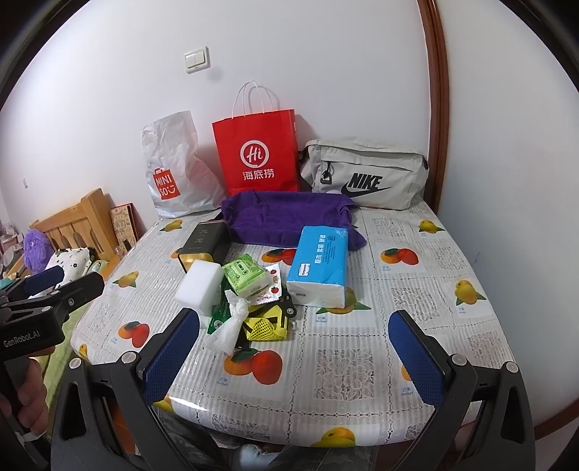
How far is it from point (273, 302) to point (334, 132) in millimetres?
590

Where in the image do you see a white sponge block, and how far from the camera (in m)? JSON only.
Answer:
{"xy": [199, 286], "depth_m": 0.307}

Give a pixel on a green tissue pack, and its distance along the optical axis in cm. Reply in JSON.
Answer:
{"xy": [246, 276], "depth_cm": 32.6}

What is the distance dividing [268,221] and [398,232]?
33.0cm

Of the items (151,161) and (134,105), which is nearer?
(151,161)

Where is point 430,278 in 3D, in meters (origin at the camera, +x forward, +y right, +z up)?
(0.369, 0.263, -0.062)

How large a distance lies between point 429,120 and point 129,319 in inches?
40.77

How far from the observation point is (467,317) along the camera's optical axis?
11.08 inches

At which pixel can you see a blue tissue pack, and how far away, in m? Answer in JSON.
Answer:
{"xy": [320, 264], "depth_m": 0.347}

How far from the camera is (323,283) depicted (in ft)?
1.05

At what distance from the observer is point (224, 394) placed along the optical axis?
0.778ft

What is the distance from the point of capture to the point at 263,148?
1.943 feet

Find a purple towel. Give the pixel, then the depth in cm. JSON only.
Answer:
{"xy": [286, 217], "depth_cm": 58.8}

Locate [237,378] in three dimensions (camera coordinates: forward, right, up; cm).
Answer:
(25.9, -7.8, -18.0)

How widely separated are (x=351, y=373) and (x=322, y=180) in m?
0.50

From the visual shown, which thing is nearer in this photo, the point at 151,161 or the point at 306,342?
the point at 306,342

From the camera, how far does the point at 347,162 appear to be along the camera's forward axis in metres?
0.56

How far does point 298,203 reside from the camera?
639mm

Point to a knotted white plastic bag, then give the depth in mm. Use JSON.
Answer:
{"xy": [231, 323], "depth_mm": 295}

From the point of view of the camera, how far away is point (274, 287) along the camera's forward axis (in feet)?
1.12

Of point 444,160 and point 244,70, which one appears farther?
point 444,160

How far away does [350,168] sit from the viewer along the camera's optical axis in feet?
1.86
